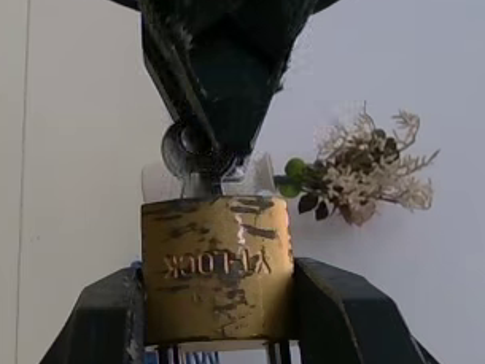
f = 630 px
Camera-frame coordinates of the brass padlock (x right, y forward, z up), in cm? (1.0, 9.8, -0.7)
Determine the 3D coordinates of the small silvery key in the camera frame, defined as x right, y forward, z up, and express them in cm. (0.8, 10.4, 0.9)
